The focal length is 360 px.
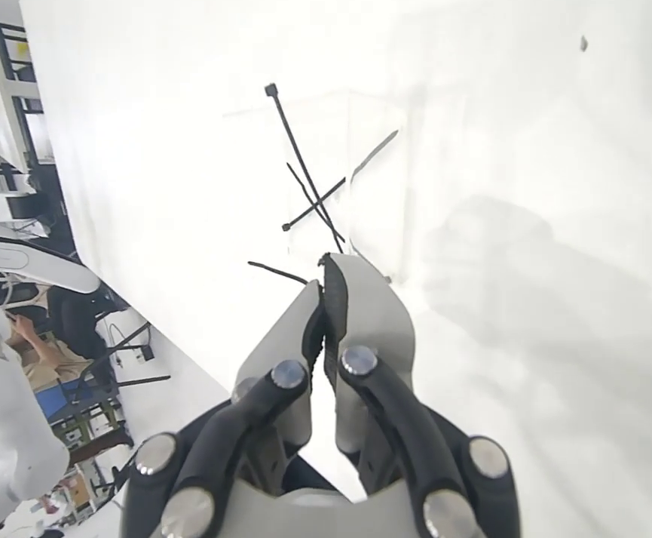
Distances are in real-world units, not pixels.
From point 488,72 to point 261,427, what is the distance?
14.6cm

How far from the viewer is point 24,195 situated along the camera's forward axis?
2.545m

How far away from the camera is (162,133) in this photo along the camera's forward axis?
13.12 inches

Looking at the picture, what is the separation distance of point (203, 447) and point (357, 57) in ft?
0.585

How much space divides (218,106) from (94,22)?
245mm

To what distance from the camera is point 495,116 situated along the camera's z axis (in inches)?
5.29

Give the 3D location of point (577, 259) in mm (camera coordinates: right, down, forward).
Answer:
(94, -3, 125)

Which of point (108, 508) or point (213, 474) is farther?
point (108, 508)

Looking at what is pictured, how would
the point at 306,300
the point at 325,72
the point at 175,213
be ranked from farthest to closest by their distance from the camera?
the point at 175,213 → the point at 325,72 → the point at 306,300

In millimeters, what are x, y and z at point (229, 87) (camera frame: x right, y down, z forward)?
(-66, -127, 246)

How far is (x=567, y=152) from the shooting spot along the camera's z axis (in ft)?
0.397

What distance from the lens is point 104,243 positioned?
553 millimetres

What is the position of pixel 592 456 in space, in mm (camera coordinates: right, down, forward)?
(110, 77, 134)

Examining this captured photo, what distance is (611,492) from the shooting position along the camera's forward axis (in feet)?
0.432

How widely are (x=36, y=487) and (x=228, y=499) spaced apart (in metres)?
0.818

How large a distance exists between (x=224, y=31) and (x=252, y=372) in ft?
0.796

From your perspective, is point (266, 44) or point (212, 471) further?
point (266, 44)

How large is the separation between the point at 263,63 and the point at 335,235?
118mm

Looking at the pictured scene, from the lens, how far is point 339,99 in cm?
18.4

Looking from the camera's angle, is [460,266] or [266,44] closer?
[460,266]

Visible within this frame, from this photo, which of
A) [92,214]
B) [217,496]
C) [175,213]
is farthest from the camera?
[92,214]

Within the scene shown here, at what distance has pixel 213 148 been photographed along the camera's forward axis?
10.93 inches

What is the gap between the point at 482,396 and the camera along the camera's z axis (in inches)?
6.39
